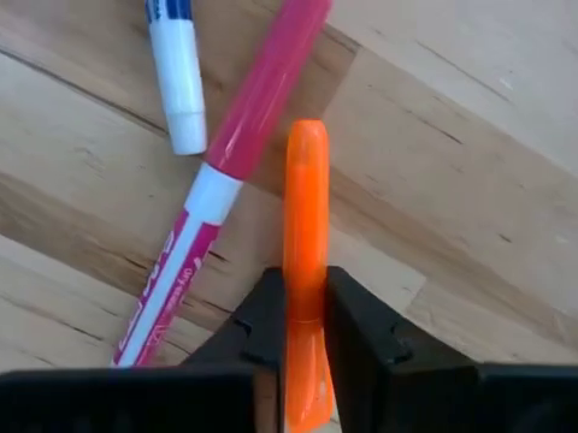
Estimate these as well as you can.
[INFO] further back: the spot at pixel [454, 314] or the spot at pixel [121, 218]: the spot at pixel [454, 314]
[INFO] estimated 3D distance, the spot at pixel [121, 218] to the spot at pixel [454, 314]: 94 mm
[INFO] distance from camera to the spot at pixel [117, 345]: 100 mm
[INFO] the spot at pixel [257, 165] depth value: 93 mm
